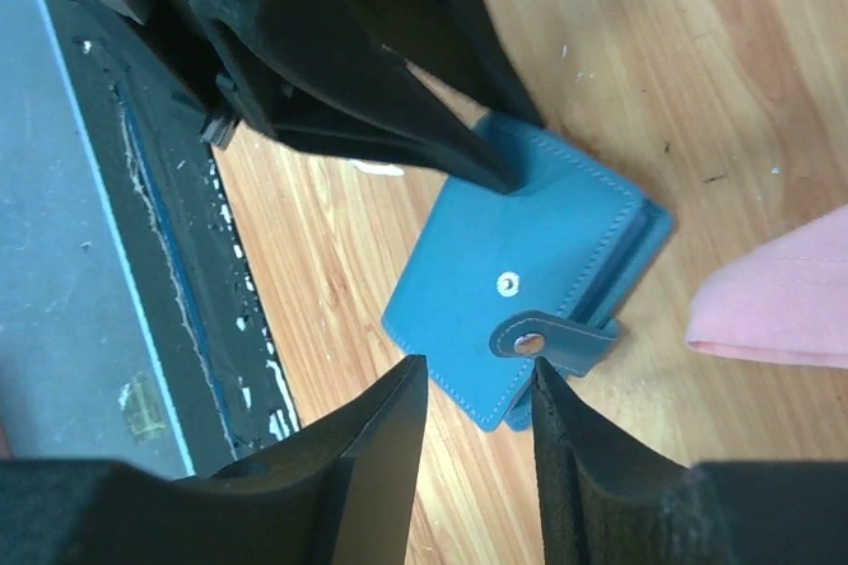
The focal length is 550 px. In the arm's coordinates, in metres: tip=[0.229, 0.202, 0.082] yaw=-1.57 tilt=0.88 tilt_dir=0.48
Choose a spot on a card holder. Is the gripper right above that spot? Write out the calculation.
Card holder: at (530, 260)
Spot straight below the gripper: (505, 355)
Gap right in the image ≈ -0.007 m, after correcting for the viewing angle (in raw pixels, the point is right of the landing spot)
Gap up in the image ≈ 0.027 m
Image right, in the arm's axes = (cos(yaw), sin(yaw)) = (cos(-1.57), sin(-1.57)) = (0.001, -1.000)
Image up, in the arm's axes = (-sin(yaw), cos(yaw)) = (1.000, 0.001)
Move = gap right × image right + gap up × image up = -0.007 × (0.001, -1.000) + 0.027 × (1.000, 0.001) = (0.027, 0.007) m
New position = tip + move = (0.229, 0.202) + (0.027, 0.007) = (0.256, 0.209) m
Length of the move = √(0.027² + 0.007²) = 0.028 m
Lined up (within 0.02 m)? 0.028 ≥ 0.02, so no
